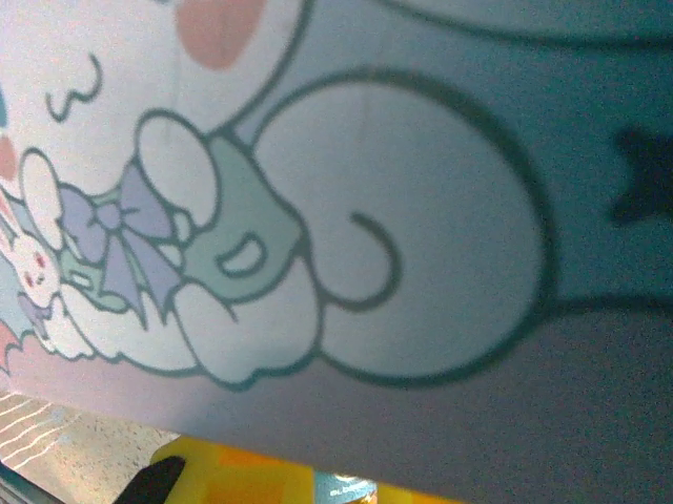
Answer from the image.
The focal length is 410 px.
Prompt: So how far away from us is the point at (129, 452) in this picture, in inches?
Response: 9.6 inches

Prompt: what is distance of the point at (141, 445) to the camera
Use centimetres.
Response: 23.3 centimetres

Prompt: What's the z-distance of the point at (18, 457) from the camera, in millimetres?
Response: 393 millimetres

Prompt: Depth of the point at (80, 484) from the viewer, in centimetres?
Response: 31.6 centimetres

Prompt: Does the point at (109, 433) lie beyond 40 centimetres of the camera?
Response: no

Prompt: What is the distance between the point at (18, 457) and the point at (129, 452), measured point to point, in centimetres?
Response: 24.9 centimetres

